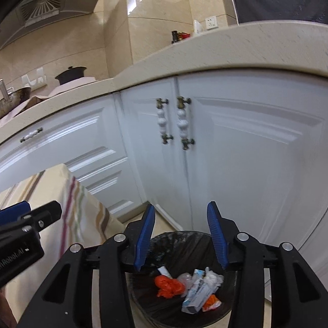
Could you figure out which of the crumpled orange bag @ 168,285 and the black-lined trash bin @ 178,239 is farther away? black-lined trash bin
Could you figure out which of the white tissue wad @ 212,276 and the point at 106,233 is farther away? point at 106,233
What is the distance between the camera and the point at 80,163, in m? 0.63
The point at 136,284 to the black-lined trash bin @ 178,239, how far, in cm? 17
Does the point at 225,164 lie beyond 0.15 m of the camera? Yep
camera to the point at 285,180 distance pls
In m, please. 0.18
